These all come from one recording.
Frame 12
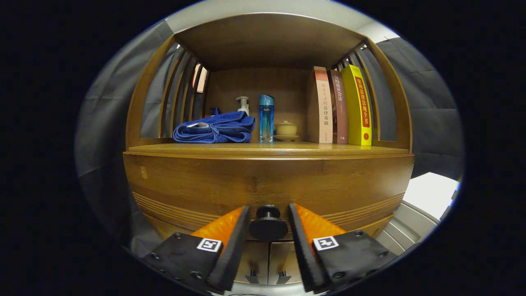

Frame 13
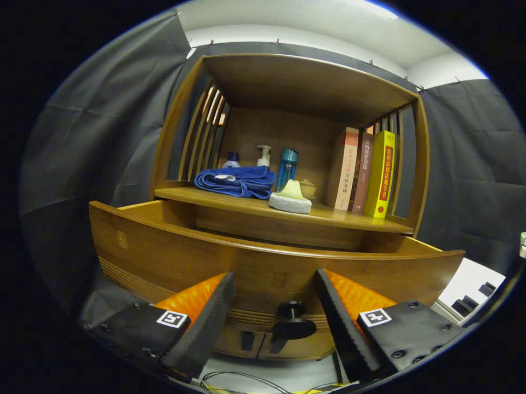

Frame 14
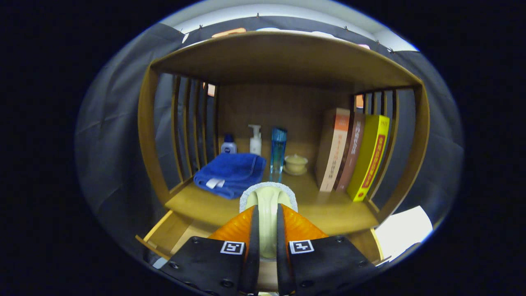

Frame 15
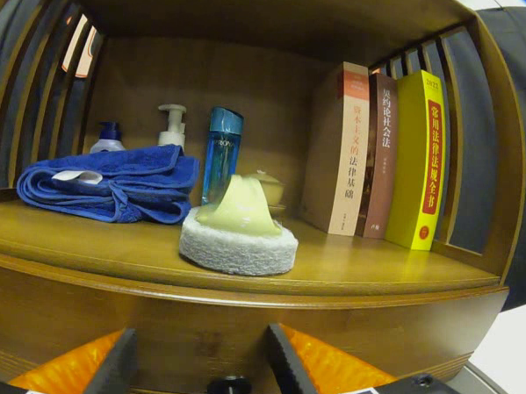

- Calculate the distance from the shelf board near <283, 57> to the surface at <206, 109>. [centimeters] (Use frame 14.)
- Roughly 36.7 centimetres.
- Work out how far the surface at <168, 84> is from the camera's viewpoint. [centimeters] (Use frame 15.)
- Roughly 48.9 centimetres.
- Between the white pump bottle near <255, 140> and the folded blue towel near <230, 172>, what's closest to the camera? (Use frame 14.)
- The folded blue towel.
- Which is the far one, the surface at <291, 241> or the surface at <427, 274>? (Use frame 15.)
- The surface at <427, 274>.
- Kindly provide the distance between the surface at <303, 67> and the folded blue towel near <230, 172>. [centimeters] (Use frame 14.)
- Roughly 37.1 centimetres.
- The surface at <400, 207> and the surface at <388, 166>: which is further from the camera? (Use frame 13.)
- The surface at <400, 207>.
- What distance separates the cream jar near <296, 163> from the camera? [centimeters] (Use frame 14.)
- Roughly 45.7 centimetres.
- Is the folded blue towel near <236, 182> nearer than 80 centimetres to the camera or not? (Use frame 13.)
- Yep.
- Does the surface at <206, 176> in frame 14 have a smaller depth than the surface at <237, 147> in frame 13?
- Yep.
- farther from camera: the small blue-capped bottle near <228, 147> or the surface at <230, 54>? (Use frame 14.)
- The small blue-capped bottle near <228, 147>.
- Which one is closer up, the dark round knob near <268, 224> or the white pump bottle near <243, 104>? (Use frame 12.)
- The dark round knob.
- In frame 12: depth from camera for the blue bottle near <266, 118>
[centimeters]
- Roughly 46.1 centimetres.
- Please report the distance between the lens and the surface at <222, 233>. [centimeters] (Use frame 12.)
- Roughly 8.2 centimetres.
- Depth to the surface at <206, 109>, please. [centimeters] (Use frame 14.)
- Roughly 46.1 centimetres.
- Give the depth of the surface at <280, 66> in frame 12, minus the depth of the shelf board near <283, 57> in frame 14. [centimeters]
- 26.8 centimetres.
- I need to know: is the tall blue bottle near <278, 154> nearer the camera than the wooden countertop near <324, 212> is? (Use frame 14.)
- Nope.
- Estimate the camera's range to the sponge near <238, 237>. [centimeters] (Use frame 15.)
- Roughly 17.1 centimetres.
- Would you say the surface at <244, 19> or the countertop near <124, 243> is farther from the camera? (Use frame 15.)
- The surface at <244, 19>.
